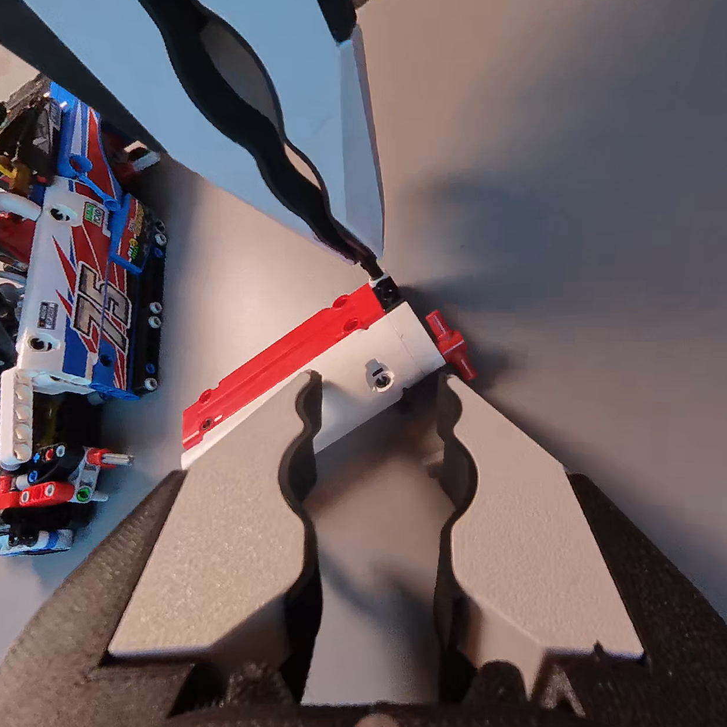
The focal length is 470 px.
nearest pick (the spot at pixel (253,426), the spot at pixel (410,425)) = the spot at pixel (253,426)
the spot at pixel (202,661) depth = 0.058m
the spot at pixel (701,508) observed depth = 0.112m
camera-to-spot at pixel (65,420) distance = 0.215m
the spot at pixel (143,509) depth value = 0.083m
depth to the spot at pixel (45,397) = 0.219m
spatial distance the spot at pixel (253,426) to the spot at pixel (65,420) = 0.153m
